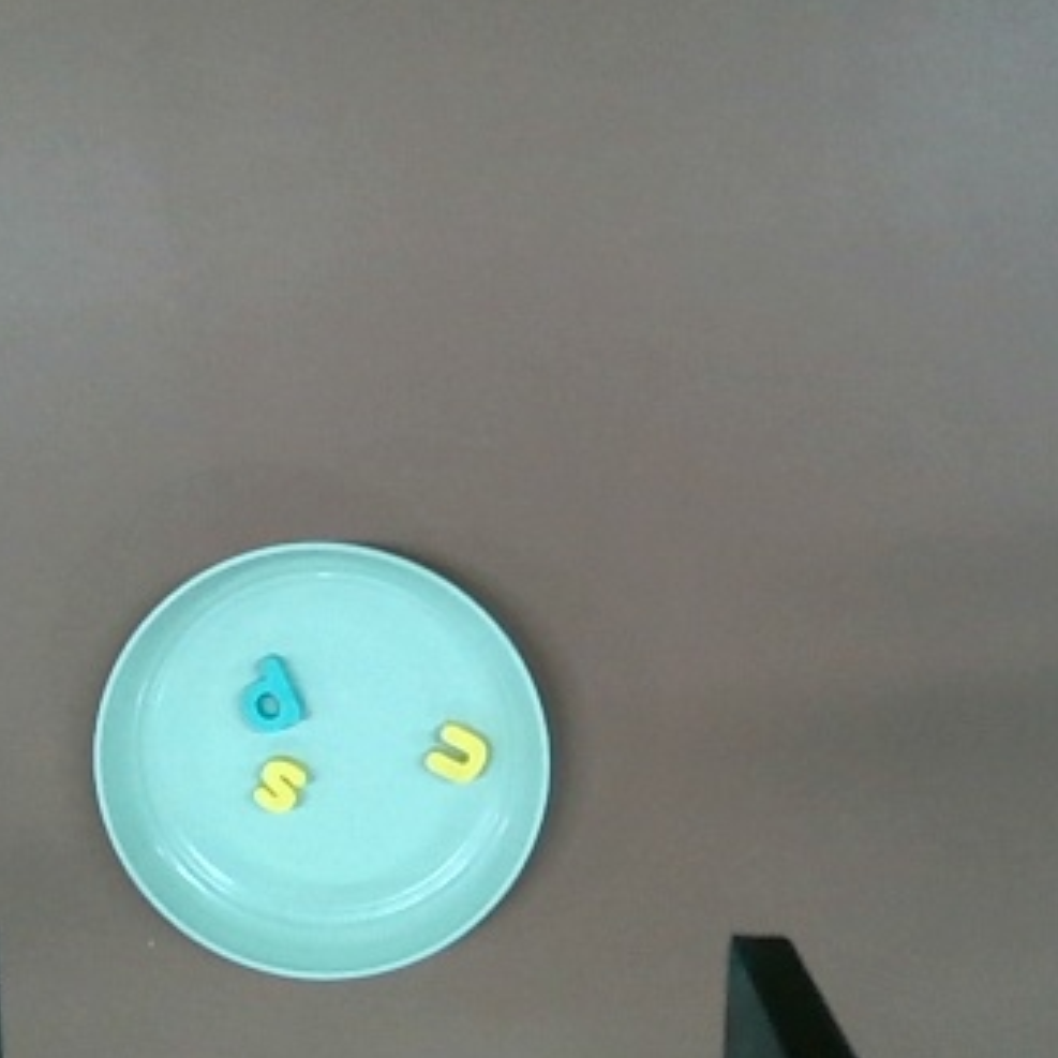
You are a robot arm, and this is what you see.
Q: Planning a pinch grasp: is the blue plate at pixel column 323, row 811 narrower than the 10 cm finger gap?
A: no
